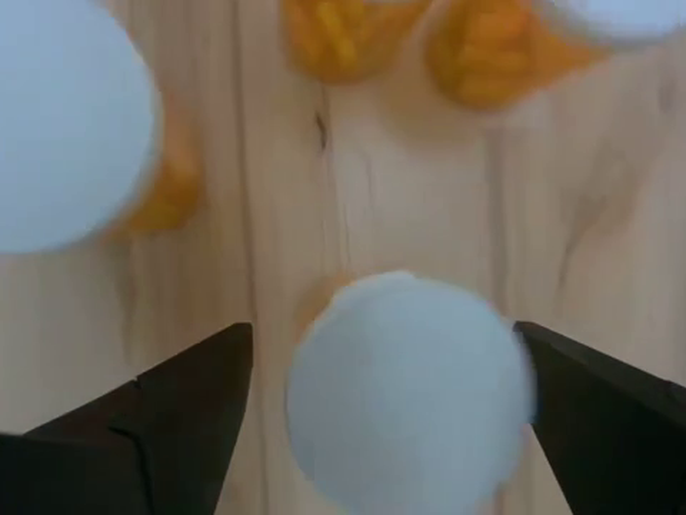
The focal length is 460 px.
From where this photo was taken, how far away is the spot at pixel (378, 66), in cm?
13.9 centimeters.
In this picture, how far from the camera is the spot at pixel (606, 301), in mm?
159 millimeters.
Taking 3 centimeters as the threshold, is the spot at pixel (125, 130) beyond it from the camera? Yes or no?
Yes.
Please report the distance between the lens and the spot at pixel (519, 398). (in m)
0.082 meters.
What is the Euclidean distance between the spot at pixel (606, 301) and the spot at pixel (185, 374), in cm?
14.3 centimeters.
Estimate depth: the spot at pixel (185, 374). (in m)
0.076 meters.
